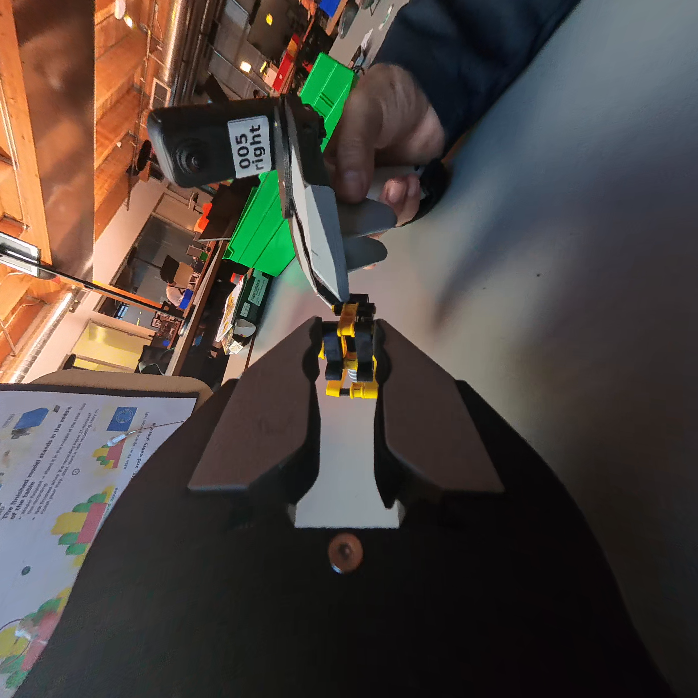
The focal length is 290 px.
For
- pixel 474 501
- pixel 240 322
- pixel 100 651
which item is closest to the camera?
pixel 100 651

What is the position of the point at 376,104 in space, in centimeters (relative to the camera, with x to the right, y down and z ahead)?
(1.8, -16.0, 19.1)

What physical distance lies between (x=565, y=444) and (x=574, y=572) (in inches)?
3.01

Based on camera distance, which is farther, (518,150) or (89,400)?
(89,400)

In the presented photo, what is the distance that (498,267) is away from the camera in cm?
16.7

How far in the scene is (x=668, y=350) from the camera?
0.099 m

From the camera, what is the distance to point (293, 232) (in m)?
0.226

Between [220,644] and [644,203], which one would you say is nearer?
[220,644]

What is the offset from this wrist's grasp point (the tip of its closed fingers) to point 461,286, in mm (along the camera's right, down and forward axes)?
(71, -24, 32)

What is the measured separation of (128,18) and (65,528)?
756.0 cm

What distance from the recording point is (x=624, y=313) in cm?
11.2

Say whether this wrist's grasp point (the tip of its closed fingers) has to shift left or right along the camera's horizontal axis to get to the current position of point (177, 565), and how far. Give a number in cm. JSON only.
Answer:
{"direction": "left", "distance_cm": 2.8}

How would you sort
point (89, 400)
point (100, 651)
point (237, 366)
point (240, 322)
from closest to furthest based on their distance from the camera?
point (100, 651) < point (89, 400) < point (240, 322) < point (237, 366)

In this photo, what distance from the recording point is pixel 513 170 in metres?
0.182

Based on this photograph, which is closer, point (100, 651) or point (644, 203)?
point (100, 651)

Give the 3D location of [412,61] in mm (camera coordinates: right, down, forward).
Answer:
(44, -200, 204)

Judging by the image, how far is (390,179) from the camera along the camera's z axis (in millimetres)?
217

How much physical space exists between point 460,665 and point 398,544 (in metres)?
0.016

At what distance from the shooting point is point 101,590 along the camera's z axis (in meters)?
0.049

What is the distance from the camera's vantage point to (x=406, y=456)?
0.070 meters

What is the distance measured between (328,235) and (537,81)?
182 millimetres

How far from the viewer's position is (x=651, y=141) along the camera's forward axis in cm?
12.5

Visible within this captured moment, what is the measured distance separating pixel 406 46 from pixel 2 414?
0.554 metres

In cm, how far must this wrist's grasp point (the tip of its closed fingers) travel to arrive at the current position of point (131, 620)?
12.6

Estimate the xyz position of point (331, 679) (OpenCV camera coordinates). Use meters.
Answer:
(-0.002, 0.043, 0.038)

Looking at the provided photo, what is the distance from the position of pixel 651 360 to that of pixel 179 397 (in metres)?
0.439

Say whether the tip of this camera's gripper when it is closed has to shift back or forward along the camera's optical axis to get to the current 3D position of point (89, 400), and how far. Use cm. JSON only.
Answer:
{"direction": "forward", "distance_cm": 21.7}
